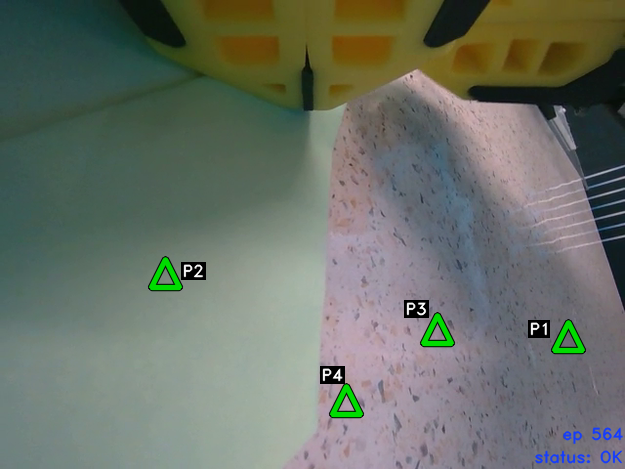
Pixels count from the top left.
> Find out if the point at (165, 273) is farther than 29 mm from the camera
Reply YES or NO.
YES
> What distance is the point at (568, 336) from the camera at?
235 mm
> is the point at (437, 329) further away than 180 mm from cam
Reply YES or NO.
NO
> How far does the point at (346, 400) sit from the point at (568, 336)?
223 mm
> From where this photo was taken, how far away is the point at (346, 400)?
77 mm
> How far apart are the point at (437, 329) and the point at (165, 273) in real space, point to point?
85 mm
